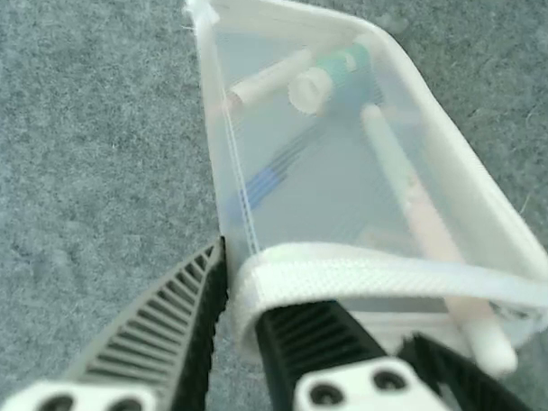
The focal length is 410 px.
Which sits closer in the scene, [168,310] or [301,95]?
[168,310]

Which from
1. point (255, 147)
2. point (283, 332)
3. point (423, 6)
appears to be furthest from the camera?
point (423, 6)

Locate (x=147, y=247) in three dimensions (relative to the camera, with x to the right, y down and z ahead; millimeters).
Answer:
(-82, 27, 265)

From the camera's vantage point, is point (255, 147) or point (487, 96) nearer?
point (255, 147)

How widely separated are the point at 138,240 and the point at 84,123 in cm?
8.1

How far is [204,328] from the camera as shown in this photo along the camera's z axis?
101 mm

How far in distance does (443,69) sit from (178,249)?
0.23m

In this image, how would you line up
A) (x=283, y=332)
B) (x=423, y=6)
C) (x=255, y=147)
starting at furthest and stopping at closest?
(x=423, y=6), (x=255, y=147), (x=283, y=332)

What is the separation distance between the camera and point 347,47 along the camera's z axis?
267 mm

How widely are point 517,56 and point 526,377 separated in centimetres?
24.0

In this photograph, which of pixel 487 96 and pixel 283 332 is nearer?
pixel 283 332

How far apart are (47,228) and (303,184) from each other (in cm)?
16.3

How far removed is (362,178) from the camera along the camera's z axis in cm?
25.5

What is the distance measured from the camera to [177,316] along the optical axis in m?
0.10

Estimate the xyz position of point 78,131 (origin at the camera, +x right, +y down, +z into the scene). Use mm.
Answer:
(-123, -47, 258)

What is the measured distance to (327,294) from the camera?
0.345ft

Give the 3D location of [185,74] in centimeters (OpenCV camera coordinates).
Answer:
(-5.8, -8.6, 26.7)

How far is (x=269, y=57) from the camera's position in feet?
0.84

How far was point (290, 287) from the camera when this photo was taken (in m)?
0.10

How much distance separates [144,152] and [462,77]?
0.23m

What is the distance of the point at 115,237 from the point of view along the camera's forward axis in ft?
0.86

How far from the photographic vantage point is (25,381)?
0.25 metres

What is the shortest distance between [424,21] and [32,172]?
0.28 metres
